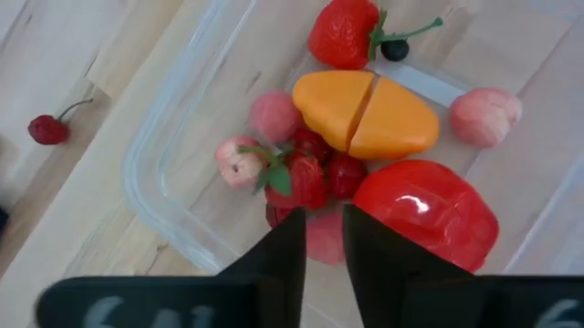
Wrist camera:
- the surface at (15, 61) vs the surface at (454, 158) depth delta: 7.7 centimeters
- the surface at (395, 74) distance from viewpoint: 17.5 centimeters
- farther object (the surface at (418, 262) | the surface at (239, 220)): The surface at (239, 220)
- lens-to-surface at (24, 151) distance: 23.5 centimeters
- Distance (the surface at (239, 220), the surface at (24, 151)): 19.3 centimeters
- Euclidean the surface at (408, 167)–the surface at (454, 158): 5.4 centimeters
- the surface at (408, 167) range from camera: 13.1 centimeters
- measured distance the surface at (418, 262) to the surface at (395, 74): 13.9 centimeters
